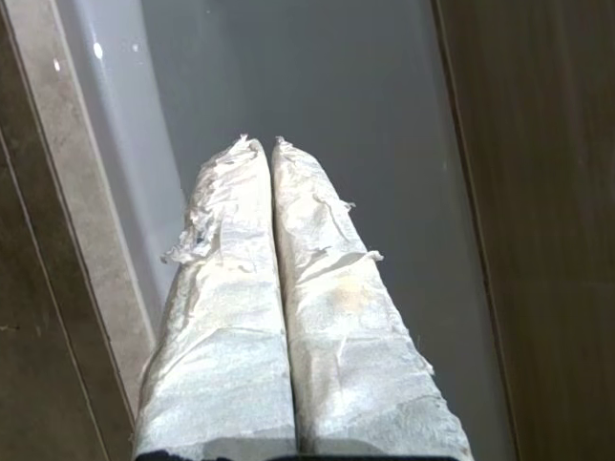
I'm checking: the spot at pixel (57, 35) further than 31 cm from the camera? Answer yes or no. yes
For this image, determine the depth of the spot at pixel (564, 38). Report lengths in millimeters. 1049 mm
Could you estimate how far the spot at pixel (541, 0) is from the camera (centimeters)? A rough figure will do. 104 cm
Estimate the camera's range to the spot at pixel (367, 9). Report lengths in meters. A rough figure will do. 1.00 m
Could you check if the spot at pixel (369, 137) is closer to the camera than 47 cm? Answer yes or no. no
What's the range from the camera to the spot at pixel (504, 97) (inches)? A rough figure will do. 44 in
